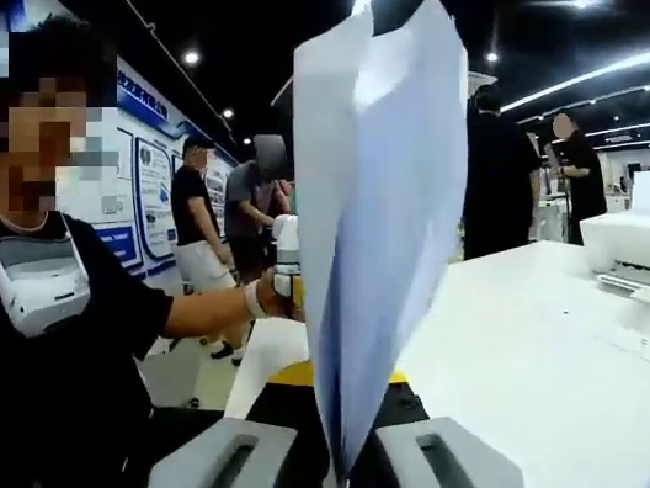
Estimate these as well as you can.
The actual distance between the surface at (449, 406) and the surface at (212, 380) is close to 1.71 m.
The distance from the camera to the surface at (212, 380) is 1.48 m.
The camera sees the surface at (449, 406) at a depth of 0.23 m.
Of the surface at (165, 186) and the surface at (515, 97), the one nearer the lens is the surface at (165, 186).
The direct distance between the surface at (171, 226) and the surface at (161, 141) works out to 0.90 m.
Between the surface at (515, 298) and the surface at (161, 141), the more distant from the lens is the surface at (161, 141).
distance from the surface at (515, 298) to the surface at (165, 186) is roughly 2.78 m
